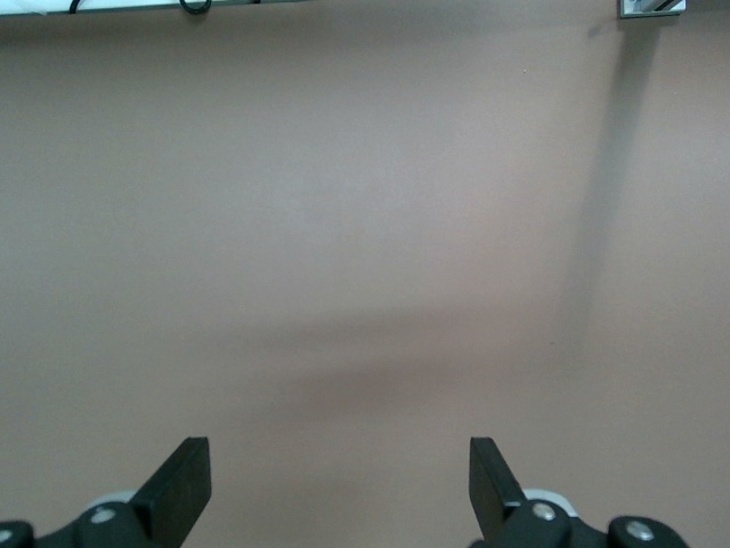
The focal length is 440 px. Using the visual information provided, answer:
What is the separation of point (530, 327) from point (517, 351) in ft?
0.123

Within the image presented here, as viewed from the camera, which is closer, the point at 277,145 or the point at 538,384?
the point at 277,145

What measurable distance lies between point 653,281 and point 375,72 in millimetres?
461

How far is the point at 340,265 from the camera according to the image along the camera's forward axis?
579 mm

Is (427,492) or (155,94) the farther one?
(427,492)

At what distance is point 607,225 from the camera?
22.99 inches

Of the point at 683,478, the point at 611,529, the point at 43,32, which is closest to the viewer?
the point at 611,529

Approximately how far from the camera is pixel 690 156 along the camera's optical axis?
1.891 feet

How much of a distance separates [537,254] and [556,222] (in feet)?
0.157

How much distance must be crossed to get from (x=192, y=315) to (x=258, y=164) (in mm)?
215

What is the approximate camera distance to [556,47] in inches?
21.82

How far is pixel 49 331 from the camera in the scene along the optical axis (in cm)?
57.5

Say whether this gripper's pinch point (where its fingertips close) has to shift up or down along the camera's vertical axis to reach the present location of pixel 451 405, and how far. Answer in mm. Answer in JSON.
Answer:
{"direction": "down", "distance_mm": 111}

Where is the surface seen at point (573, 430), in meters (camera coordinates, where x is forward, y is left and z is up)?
(0.615, -0.286, -0.213)

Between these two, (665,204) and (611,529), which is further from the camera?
(665,204)

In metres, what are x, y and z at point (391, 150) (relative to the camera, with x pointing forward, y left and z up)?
(0.563, -0.030, 0.164)

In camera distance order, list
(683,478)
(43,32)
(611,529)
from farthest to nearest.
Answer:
(683,478)
(43,32)
(611,529)

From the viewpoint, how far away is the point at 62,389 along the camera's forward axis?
58.4 centimetres

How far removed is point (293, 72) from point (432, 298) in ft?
1.106

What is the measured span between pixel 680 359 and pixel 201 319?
2.158 ft

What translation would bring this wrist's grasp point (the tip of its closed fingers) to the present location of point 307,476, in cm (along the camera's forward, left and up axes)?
(44.4, 7.4, -21.1)

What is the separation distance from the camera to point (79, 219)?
1.837 ft

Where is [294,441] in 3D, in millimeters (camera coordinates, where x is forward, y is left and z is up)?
(603, 101, -222)

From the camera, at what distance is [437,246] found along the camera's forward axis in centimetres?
58.0

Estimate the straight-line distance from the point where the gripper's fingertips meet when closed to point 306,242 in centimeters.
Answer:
43.0

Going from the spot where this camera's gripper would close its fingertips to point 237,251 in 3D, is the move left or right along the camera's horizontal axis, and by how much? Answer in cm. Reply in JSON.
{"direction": "left", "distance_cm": 15.9}

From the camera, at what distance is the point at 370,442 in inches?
23.88
